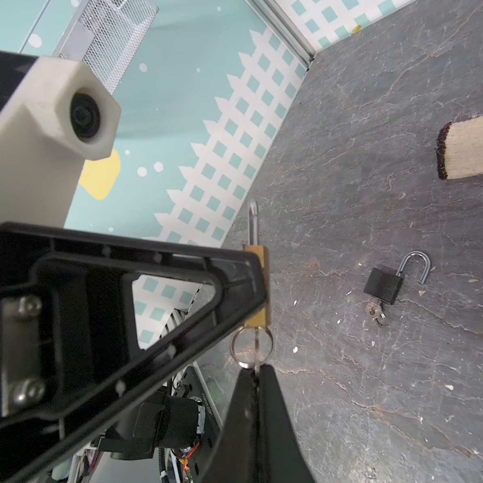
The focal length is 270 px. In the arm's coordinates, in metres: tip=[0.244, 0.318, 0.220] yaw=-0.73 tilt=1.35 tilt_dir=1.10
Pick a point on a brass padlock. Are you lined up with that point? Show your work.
Brass padlock: at (266, 293)
Going straight down, the gripper lands at: (255, 385)
Offset right in the picture: about 0.024 m
Offset up in the picture: about 0.016 m
Picture right, in the arm's axes = (cos(yaw), sin(yaw)) = (cos(-0.73), sin(-0.73)) = (0.745, -0.667)
Picture up, in the arm's axes = (-sin(yaw), cos(yaw)) = (0.667, 0.745)
Move = offset right * picture right + offset up * picture up = 0.024 * (0.745, -0.667) + 0.016 * (0.667, 0.745) = (0.029, -0.004) m
Target = tip + move = (0.244, 0.318) + (0.029, -0.004) = (0.273, 0.314) m
Distance to move = sqrt(0.029^2 + (-0.004)^2) = 0.029 m
Lined up (within 0.02 m)? 0.029 >= 0.02, so no
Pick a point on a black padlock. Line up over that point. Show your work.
Black padlock: at (384, 285)
Going straight down, the gripper lands at: (255, 385)
Offset right in the picture: about -0.014 m, after correcting for the viewing angle (in raw pixels, the point is right of the landing spot)
Offset up in the picture: about 0.128 m
Picture right, in the arm's axes = (cos(yaw), sin(yaw)) = (cos(-0.73), sin(-0.73)) = (0.745, -0.667)
Picture up, in the arm's axes = (-sin(yaw), cos(yaw)) = (0.667, 0.745)
Move = offset right * picture right + offset up * picture up = -0.014 * (0.745, -0.667) + 0.128 * (0.667, 0.745) = (0.075, 0.105) m
Target = tip + move = (0.244, 0.318) + (0.075, 0.105) = (0.319, 0.423) m
Distance to move = sqrt(0.075^2 + 0.105^2) = 0.129 m
Lined up before the move (within 0.02 m)? 0.129 >= 0.02, so no
